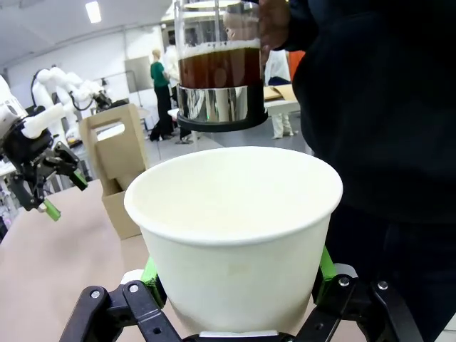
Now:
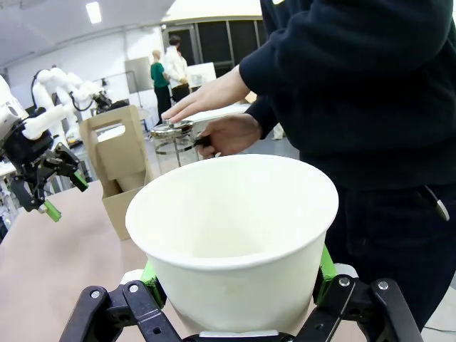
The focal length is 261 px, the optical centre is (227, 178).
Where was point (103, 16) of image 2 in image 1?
[103, 15]
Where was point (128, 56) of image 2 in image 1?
[128, 56]
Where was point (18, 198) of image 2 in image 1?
[17, 197]
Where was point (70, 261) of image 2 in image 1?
[69, 260]
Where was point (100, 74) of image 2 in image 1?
[99, 73]
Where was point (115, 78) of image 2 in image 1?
[115, 77]
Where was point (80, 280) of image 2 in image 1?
[81, 280]
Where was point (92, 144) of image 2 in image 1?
[91, 143]
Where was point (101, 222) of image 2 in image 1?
[101, 221]
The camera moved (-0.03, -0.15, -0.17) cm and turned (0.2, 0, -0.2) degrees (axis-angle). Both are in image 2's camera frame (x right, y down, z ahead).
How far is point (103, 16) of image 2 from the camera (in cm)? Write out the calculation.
In image 1: (103, 15)
Lens distortion: too large to triangulate
Depth by eye ≈ 377.2 cm
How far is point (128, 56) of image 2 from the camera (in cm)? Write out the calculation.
In image 1: (128, 56)
Lens distortion: too large to triangulate
Depth by eye ≈ 523.3 cm
